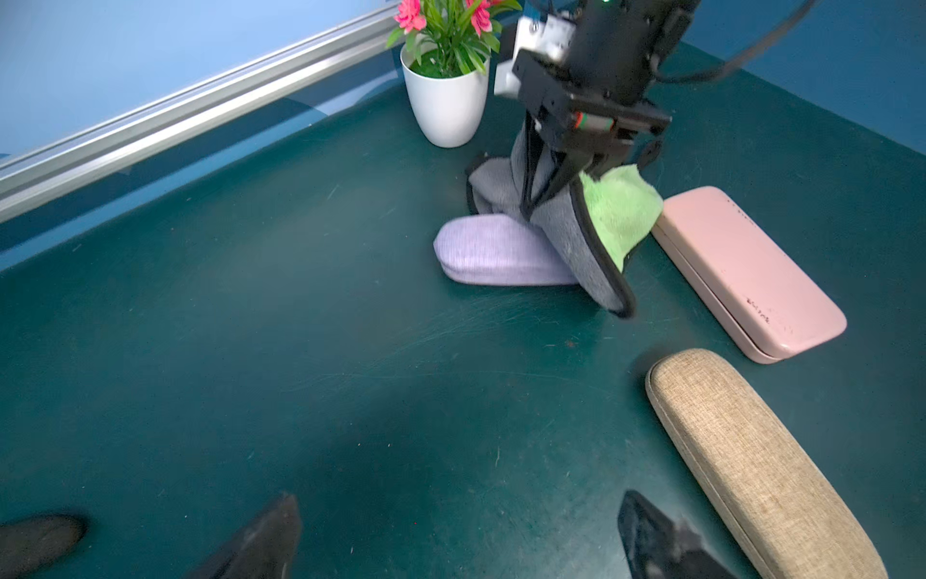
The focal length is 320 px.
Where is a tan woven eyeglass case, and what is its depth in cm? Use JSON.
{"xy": [798, 533], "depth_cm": 18.9}
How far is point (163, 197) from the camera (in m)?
0.381
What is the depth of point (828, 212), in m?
0.326
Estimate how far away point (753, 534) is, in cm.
19.5
